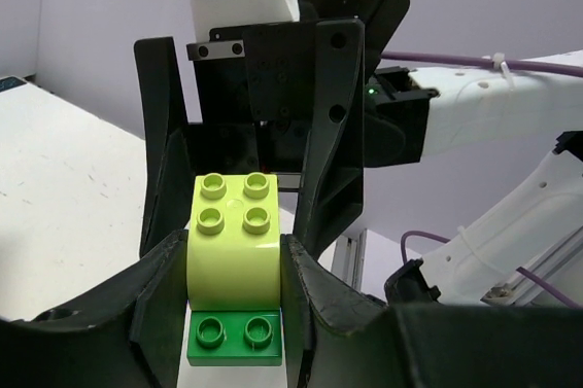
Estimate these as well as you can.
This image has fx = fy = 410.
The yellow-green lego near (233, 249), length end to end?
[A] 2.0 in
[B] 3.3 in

A

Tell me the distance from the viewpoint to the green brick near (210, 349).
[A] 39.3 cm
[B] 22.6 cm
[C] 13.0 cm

C

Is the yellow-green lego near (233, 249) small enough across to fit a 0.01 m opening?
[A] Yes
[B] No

B

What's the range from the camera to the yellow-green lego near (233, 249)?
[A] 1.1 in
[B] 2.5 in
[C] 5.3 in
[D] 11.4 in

C

